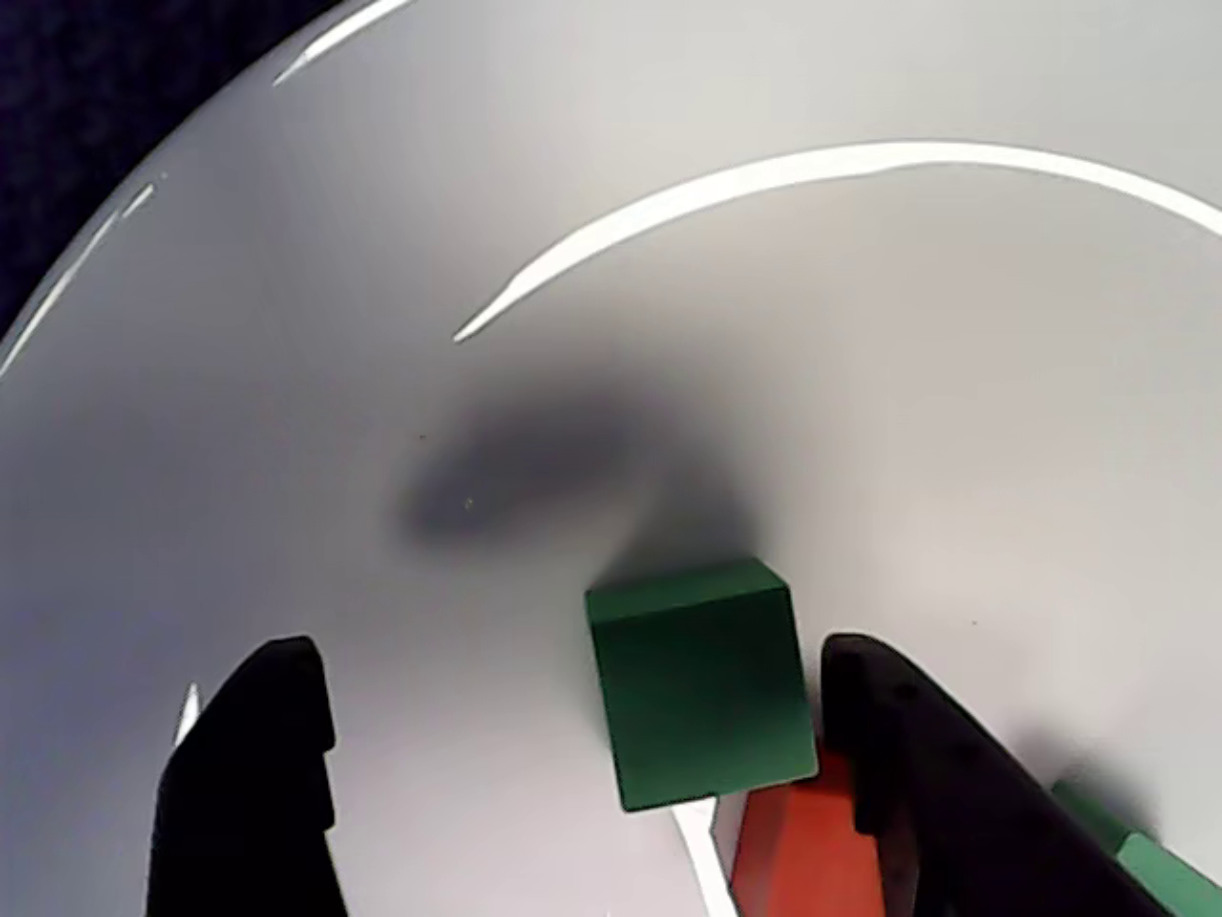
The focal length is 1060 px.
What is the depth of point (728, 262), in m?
0.116
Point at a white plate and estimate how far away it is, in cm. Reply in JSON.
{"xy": [927, 386], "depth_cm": 12.1}
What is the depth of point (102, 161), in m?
0.100
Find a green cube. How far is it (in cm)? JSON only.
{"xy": [707, 705], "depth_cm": 10.3}
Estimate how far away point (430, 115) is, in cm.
10.7
